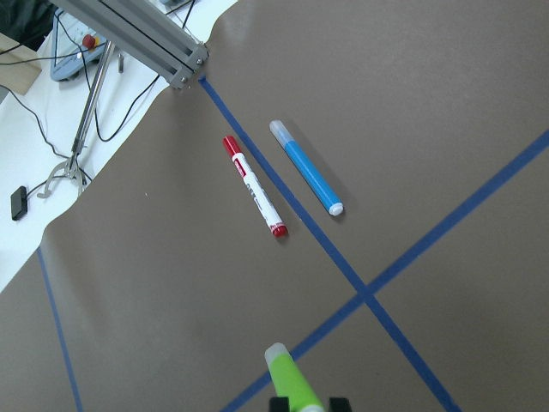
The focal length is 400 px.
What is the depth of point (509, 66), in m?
0.339
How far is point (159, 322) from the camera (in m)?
0.481
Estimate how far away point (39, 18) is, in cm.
125.0
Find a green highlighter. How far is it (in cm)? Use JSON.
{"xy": [292, 385], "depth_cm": 17.6}
